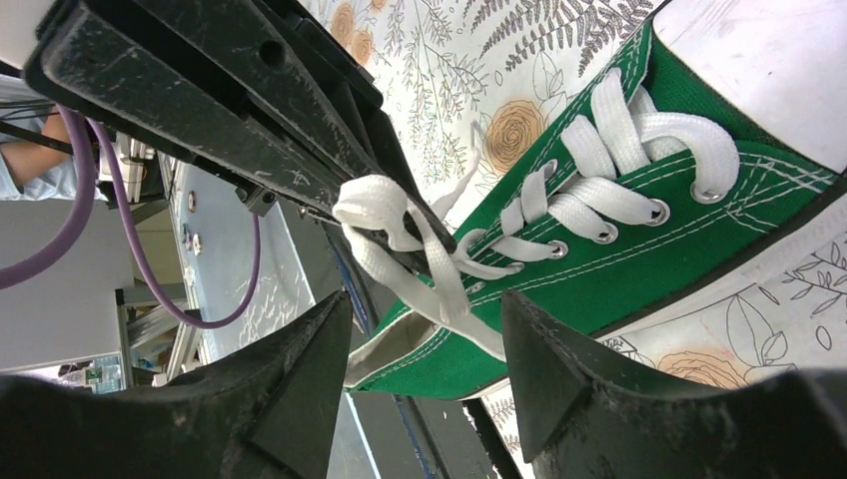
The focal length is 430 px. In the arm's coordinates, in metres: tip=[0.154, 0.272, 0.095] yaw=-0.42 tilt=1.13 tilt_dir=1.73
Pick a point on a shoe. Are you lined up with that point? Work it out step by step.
Shoe: at (671, 195)
Going straight down, the gripper lands at: (425, 297)
Gap right in the image ≈ 0.061 m
Gap up in the image ≈ 0.034 m
Image right, in the arm's axes = (cos(yaw), sin(yaw)) = (cos(-0.42), sin(-0.42)) = (0.913, -0.408)
Image up, in the arm's axes = (-sin(yaw), cos(yaw)) = (0.408, 0.913)
Move = gap right × image right + gap up × image up = 0.061 × (0.913, -0.408) + 0.034 × (0.408, 0.913) = (0.070, 0.006) m
Target = tip + move = (0.154, 0.272) + (0.070, 0.006) = (0.224, 0.278) m
Length of the move = √(0.070² + 0.006²) = 0.070 m
Lined up (within 0.02 m)? 0.070 ≥ 0.02, so no
